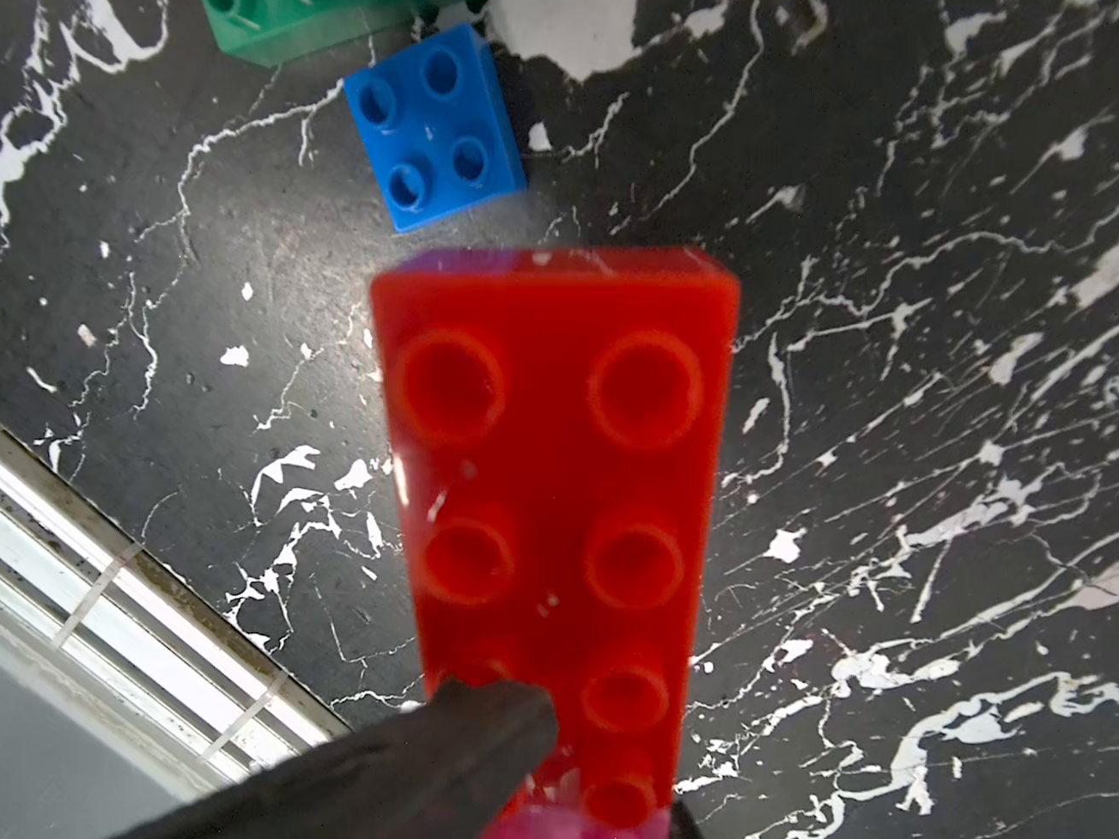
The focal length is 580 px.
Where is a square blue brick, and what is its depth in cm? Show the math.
Pixel: (426, 104)
Edges: (367, 152), (503, 103)
Size in the image = √((503 - 367)² + (152 - 103)²) = 145 px
Real size ≈ 3.3 cm
Depth = focal length × real size / size in the image = 580 × 3.3 / 145 = 13.2 cm
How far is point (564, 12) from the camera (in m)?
0.136
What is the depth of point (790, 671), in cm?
20.8
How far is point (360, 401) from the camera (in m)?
0.182
